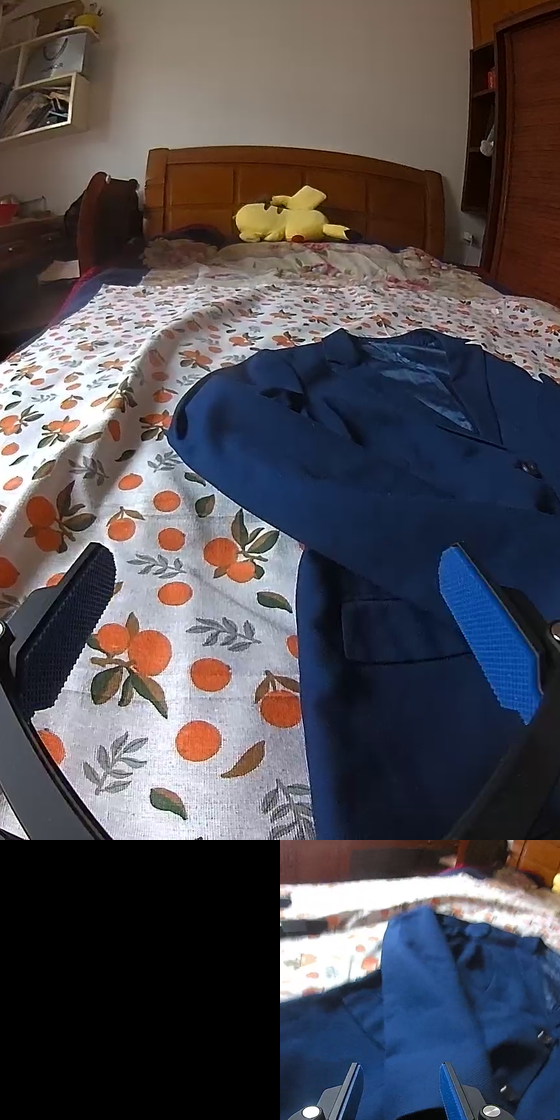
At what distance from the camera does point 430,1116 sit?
15.1 cm

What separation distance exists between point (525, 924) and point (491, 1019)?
540 millimetres

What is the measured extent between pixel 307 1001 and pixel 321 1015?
24mm

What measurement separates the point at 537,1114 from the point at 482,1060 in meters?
0.099

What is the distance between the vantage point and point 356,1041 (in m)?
0.214

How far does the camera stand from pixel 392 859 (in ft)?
4.449

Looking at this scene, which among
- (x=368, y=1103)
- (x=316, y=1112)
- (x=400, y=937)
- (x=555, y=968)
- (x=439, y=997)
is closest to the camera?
(x=316, y=1112)

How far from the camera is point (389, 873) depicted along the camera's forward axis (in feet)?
4.566

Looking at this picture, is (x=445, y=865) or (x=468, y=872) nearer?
(x=468, y=872)

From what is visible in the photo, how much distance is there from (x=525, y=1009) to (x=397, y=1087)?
0.228 m

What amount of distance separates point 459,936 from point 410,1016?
0.232 m

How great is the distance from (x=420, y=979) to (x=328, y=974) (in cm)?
13.0

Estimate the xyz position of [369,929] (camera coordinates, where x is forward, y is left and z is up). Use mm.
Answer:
(427, 95, 101)

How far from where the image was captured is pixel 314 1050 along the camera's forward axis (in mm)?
187

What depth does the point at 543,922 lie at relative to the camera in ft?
2.515

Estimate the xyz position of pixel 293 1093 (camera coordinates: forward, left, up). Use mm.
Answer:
(144, 101, -88)

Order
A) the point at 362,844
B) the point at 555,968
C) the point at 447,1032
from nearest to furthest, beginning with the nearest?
the point at 447,1032
the point at 555,968
the point at 362,844

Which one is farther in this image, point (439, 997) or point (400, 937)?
point (400, 937)

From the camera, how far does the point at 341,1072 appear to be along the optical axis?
0.178 metres

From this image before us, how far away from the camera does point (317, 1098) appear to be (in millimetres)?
149

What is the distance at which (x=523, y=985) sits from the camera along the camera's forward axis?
0.347 m

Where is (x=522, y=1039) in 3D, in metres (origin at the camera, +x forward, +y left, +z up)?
(0.228, -0.115, -0.063)

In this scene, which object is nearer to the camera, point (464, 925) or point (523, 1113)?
point (523, 1113)
